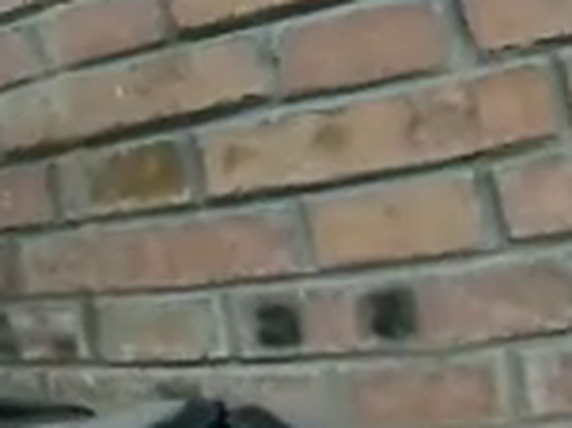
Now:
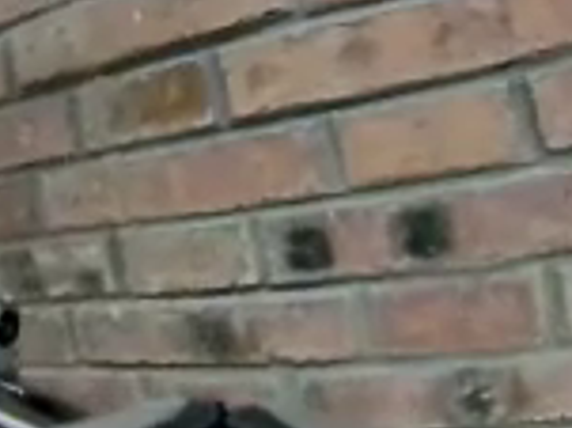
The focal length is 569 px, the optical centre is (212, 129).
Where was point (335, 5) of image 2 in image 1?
[310, 93]
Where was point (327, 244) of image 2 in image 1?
[296, 322]
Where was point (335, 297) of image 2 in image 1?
[303, 373]
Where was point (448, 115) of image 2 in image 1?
[416, 202]
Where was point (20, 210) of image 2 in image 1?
out of view
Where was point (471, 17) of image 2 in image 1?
[441, 108]
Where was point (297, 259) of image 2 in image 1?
[267, 336]
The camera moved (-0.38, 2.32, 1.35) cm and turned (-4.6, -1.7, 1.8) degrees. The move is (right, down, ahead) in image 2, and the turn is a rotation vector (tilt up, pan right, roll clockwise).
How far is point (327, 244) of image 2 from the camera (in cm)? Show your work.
In image 1: (296, 322)
Lens distortion: too large to triangulate
Depth by eye ≈ 37.4 cm
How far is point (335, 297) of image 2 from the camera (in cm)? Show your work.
In image 1: (303, 373)
Lens distortion: too large to triangulate
Depth by eye ≈ 37.5 cm
